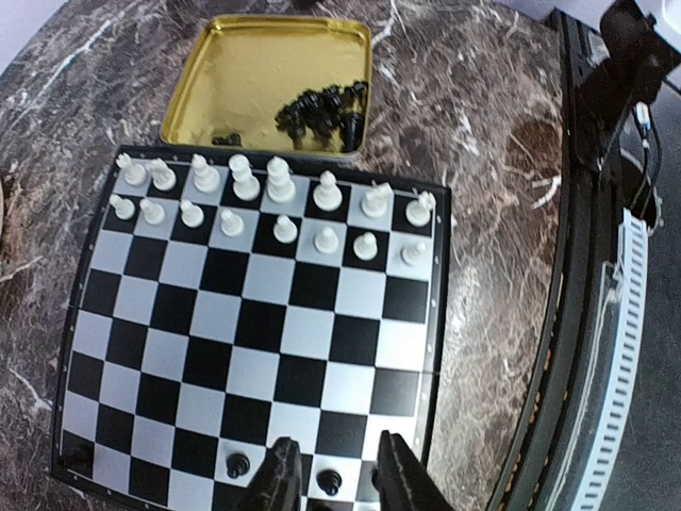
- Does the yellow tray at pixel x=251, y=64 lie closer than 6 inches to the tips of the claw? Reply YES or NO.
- NO
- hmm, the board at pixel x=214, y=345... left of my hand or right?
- left
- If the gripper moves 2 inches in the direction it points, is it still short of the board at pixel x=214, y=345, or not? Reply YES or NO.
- YES
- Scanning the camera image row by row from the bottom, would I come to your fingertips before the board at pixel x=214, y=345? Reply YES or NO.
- YES
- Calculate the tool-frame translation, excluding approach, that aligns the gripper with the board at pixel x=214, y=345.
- 3.2 inches left, 2.4 inches down
